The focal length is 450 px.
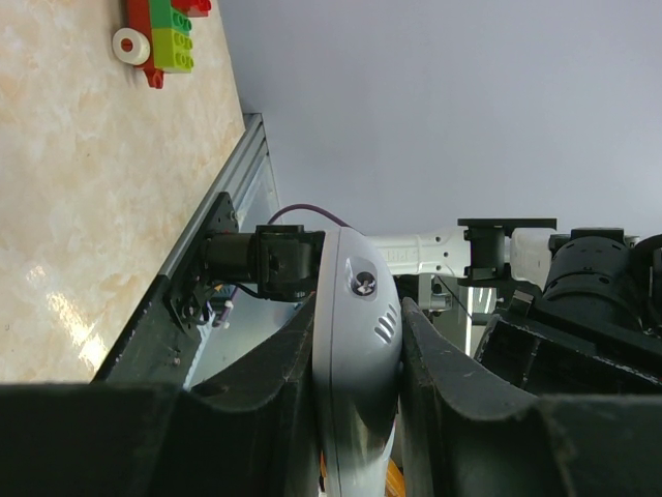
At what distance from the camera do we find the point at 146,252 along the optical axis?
441 mm

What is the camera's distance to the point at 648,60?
2.042 ft

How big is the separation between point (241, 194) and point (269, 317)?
241 millimetres

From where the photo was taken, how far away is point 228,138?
63.5cm

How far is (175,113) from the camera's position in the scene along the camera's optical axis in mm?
489

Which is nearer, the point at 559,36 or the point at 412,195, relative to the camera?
the point at 559,36

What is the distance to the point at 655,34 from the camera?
600 millimetres

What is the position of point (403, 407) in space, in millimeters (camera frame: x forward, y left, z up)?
(103, -17, -37)

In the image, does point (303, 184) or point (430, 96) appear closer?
point (430, 96)

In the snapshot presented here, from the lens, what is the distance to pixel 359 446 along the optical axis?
3.96 inches

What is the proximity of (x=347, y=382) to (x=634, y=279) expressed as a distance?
258 mm

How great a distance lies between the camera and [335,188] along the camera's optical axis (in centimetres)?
84.7

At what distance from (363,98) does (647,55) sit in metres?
0.424

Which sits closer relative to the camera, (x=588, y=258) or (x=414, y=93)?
(x=588, y=258)

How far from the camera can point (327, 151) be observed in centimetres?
79.5

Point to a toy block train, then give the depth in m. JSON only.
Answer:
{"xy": [162, 31], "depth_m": 0.387}

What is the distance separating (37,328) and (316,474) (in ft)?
0.932

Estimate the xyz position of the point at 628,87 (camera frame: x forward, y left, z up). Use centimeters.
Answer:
(65.1, -45.6, 24.7)
